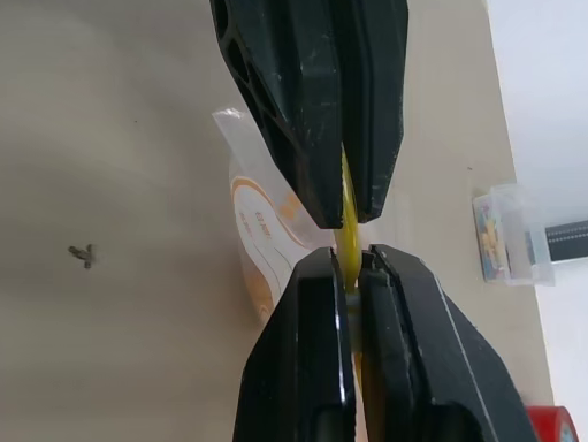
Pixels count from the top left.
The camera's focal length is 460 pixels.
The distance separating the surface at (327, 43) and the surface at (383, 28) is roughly 1.2 centimeters.
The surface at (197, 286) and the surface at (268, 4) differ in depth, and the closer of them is the surface at (268, 4).
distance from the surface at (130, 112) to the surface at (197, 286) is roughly 6.8 centimeters
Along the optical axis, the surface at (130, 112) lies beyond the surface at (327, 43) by 8.6 centimeters.
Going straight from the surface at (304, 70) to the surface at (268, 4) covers 1.4 centimeters.
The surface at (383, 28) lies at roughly 8.2 centimeters from the camera.
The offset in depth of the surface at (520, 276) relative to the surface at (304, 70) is 37.9 centimeters.
